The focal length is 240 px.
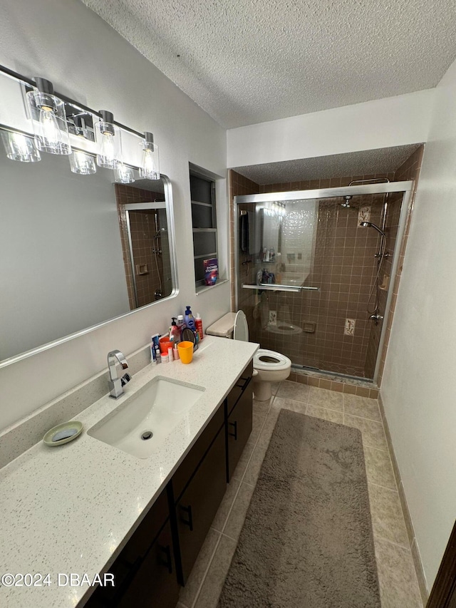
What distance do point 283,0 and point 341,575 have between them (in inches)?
99.6

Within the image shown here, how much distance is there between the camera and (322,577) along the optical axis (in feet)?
3.67

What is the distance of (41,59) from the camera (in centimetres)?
85

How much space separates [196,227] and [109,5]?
114 centimetres

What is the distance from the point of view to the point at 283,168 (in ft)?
7.29

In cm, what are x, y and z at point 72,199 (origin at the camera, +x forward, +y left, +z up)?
(106, 69, 46)

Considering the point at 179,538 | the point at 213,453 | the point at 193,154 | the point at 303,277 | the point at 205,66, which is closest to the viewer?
the point at 179,538

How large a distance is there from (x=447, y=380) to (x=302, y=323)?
1.93 meters

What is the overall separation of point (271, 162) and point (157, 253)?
1328 mm

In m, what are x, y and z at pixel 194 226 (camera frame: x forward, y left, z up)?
(1.91, 0.26, 0.62)

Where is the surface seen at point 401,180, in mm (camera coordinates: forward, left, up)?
(2176, -1580, 1123)

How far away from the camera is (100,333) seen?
1.14 metres

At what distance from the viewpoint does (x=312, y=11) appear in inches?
40.1

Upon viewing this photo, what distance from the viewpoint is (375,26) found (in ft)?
3.56

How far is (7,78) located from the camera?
0.77 m

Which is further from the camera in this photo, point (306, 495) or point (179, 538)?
point (306, 495)

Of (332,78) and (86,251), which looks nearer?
(86,251)

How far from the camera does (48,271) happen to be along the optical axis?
1000 millimetres

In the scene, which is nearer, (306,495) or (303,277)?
(306,495)

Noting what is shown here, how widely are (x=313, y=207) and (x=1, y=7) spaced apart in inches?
92.2

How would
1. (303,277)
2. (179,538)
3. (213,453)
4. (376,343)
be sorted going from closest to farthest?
1. (179,538)
2. (213,453)
3. (376,343)
4. (303,277)

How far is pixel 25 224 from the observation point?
0.92m

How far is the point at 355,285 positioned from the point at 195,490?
101 inches
